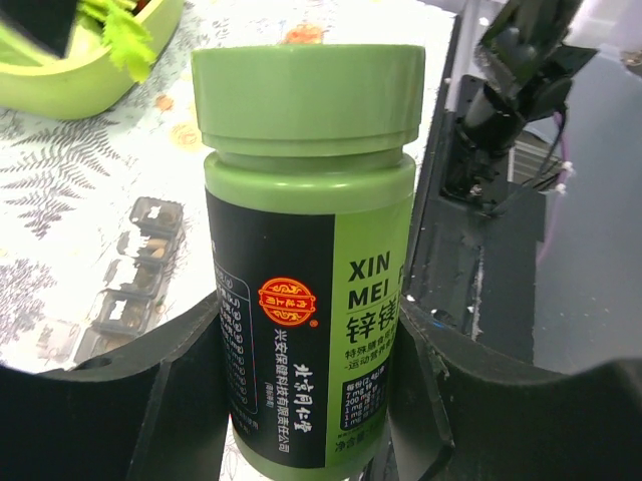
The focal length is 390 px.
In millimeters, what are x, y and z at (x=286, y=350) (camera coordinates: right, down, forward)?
(-6, 24, 87)

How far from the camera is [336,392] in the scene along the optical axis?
93 millimetres

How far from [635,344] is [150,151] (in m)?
0.492

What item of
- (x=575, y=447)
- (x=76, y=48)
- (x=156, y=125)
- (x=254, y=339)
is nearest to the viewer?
(x=575, y=447)

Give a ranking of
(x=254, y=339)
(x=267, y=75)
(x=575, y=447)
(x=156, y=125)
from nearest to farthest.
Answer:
(x=575, y=447) → (x=267, y=75) → (x=254, y=339) → (x=156, y=125)

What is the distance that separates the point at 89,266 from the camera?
12.67 inches

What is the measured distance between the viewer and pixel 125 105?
405 millimetres

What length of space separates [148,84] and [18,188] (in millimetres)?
169

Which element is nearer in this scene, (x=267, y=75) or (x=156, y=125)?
(x=267, y=75)

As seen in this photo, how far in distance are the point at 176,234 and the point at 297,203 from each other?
0.286 meters

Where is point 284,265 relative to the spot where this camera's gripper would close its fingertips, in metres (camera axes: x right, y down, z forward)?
(-0.004, -0.014, -0.071)

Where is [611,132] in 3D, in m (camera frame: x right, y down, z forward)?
(0.379, -0.141, 0.493)

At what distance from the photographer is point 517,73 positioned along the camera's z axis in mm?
333

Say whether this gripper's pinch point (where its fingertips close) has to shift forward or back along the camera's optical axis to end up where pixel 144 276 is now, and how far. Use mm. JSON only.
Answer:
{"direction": "forward", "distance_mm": 152}

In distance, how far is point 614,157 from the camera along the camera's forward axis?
0.472 m

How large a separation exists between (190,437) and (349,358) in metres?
0.040

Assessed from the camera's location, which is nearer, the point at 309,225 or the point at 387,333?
the point at 309,225

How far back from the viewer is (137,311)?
29.0cm

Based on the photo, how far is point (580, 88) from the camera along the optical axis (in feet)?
1.732

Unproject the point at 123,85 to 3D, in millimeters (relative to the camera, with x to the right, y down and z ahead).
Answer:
(-188, -158, 388)

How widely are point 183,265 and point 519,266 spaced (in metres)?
0.313

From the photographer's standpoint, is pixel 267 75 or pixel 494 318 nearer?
pixel 267 75

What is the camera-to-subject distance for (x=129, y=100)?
409 millimetres

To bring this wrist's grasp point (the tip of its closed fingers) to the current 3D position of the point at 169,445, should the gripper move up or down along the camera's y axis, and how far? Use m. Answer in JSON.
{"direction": "down", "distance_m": 0.021}

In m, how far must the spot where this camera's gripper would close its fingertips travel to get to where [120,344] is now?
0.200

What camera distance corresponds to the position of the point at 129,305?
0.290 meters
